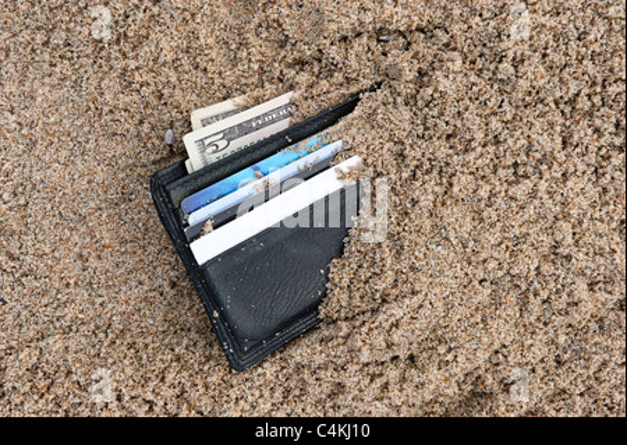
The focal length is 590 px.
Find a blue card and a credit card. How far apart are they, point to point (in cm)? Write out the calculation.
Blue card: pixel (255, 172), depth ~ 26.3 cm
Credit card: pixel (271, 212), depth ~ 25.6 cm
Gap in the image plane ~ 2.0 cm
Depth gap = 26.3 - 25.6 = 0.7 cm
Total distance = sqrt(gap in the image plane**2 + depth gap**2) = sqrt(2.0**2 + 0.7**2) = 2.1 cm
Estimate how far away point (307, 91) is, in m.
0.28
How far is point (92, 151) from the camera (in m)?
0.28
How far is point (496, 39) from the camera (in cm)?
26.2
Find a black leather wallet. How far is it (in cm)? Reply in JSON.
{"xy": [262, 262], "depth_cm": 25.9}
